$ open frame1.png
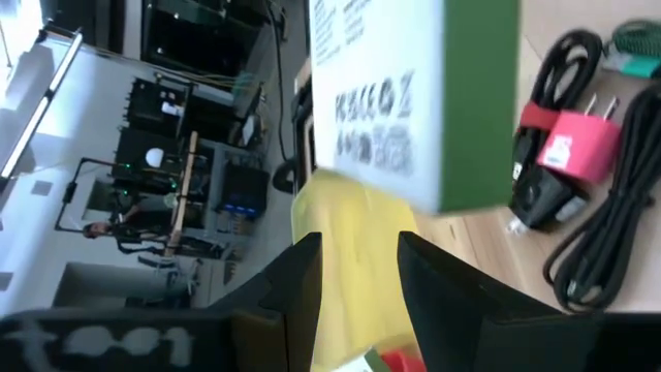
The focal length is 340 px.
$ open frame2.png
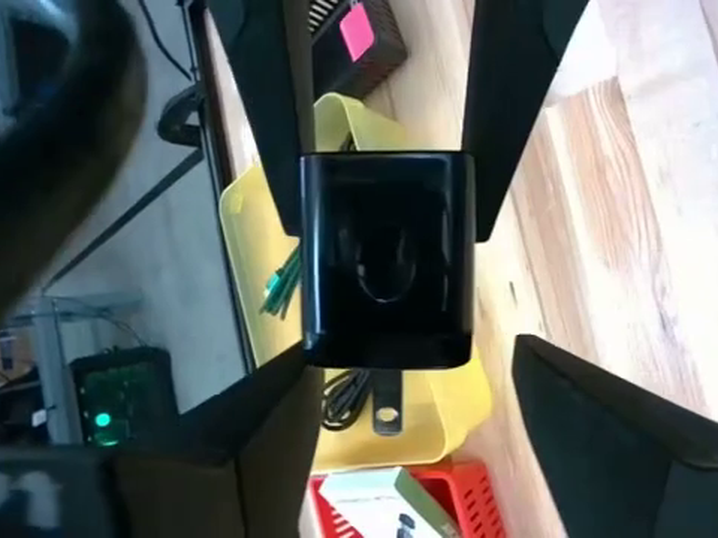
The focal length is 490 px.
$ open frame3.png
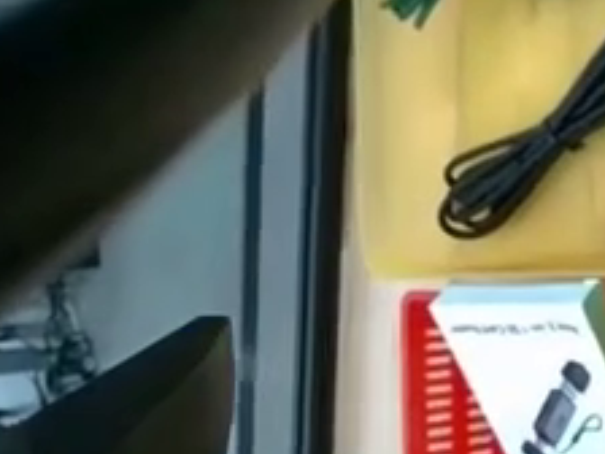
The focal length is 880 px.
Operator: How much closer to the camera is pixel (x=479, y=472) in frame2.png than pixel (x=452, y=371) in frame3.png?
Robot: 0.10 m
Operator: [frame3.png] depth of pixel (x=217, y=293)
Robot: 2.34 m
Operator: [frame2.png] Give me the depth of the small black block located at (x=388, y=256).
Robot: 0.08 m
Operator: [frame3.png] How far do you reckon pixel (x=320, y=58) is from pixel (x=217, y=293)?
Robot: 1.83 m
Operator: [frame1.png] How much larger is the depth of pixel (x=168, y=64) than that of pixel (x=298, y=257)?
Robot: 4.26 m
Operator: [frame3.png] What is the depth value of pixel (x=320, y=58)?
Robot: 0.55 m
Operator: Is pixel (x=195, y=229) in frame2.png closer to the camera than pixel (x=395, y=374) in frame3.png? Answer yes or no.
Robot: No
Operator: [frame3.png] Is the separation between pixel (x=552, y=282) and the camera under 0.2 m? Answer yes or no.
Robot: No
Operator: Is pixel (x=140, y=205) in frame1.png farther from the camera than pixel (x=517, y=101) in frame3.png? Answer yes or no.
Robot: Yes
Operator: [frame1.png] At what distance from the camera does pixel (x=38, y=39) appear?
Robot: 3.74 m
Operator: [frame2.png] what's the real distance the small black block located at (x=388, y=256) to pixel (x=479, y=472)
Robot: 0.30 m
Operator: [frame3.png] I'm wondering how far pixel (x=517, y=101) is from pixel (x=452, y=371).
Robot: 0.14 m
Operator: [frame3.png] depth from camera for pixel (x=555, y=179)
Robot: 0.42 m
